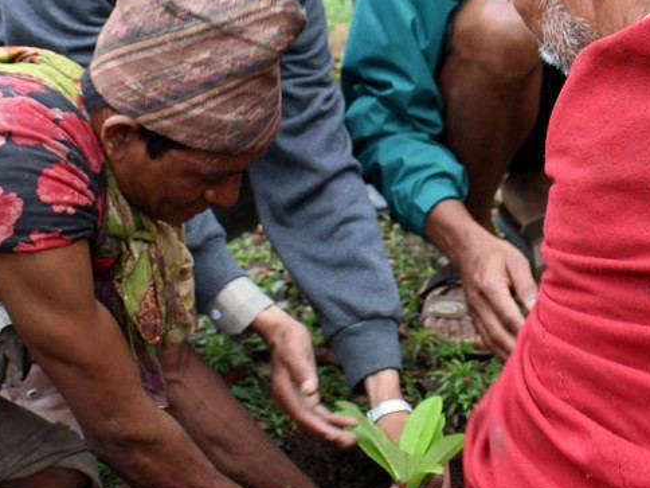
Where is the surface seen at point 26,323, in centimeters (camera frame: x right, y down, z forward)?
(-53, 14, 256)

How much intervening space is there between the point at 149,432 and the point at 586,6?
1130 mm

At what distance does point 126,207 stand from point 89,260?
0.51ft

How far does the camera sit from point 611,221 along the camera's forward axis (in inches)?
84.5

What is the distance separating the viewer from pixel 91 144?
260 cm

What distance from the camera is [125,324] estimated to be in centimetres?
286

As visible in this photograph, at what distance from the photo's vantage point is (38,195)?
8.00 feet

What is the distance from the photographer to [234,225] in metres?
3.86

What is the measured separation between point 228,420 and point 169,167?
0.69m

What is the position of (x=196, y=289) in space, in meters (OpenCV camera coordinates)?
(-0.29, 0.10, 3.28)

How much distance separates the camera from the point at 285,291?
3891 mm

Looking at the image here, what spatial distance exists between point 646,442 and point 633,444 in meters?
0.02

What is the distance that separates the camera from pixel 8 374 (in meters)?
2.97

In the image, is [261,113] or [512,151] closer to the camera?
[261,113]

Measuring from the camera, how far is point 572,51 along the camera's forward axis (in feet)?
8.20

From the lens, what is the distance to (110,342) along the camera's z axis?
2623 mm

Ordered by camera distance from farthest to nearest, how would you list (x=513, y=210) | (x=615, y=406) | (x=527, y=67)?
(x=513, y=210)
(x=527, y=67)
(x=615, y=406)

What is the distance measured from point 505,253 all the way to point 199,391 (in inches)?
30.2

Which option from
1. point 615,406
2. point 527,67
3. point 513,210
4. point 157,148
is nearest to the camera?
point 615,406

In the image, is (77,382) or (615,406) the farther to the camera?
(77,382)

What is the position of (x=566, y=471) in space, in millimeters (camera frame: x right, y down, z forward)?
(387, 363, 2276)

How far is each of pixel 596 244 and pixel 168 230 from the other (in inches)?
39.3

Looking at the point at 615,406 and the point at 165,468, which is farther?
the point at 165,468
